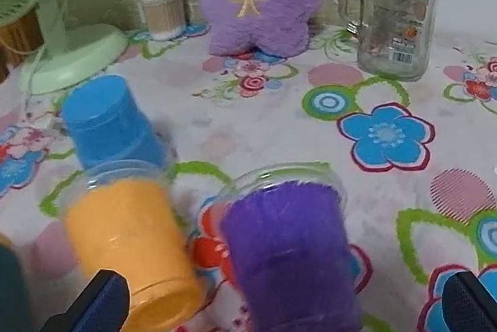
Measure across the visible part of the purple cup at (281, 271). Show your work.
Physical size ≈ 6.0 cm
Edges: (235, 283), (352, 253)
Size in the image = √((352 − 235)² + (283 − 253)²) = 121 px
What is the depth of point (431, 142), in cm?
30.6
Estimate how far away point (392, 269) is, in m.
0.221
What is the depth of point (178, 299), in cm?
17.8
